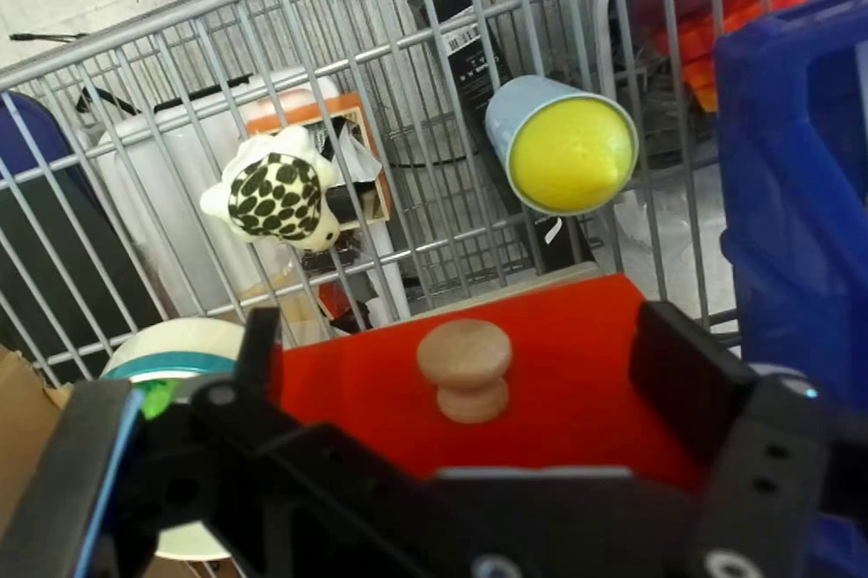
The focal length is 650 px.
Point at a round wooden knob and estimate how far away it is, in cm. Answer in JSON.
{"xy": [465, 366], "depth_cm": 16.2}
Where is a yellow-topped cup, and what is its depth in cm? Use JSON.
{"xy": [564, 145], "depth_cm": 23.6}
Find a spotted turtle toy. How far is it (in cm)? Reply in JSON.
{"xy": [278, 190], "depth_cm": 29.4}
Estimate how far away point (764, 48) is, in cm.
21.9
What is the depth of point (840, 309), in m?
0.22
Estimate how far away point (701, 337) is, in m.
0.14
